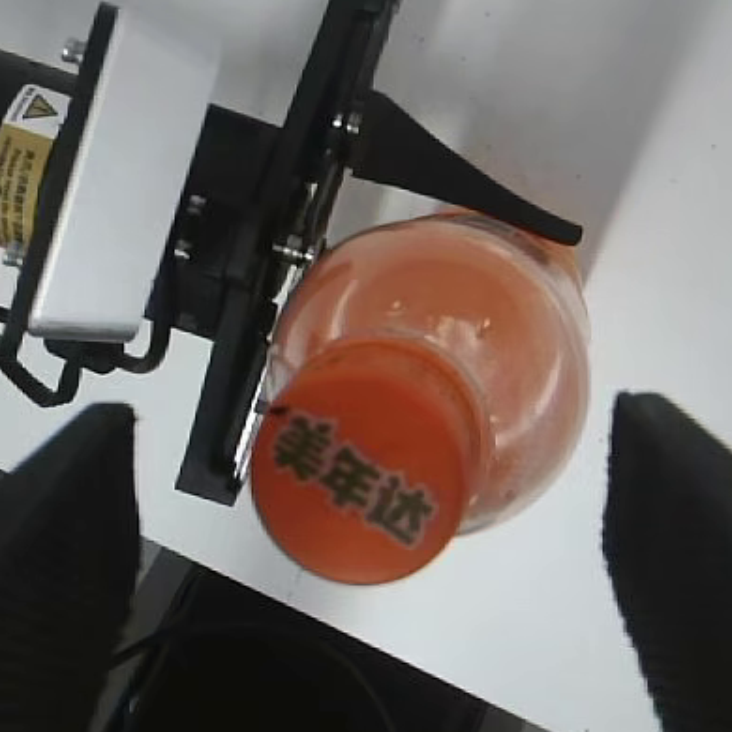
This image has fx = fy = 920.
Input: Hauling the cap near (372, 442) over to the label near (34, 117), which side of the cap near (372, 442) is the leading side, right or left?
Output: Left
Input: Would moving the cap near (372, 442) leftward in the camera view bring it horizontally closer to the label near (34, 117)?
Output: Yes
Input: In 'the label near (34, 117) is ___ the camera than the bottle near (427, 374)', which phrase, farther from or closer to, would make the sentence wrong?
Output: Closer to
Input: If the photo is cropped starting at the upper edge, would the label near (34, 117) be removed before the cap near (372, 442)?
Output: Yes
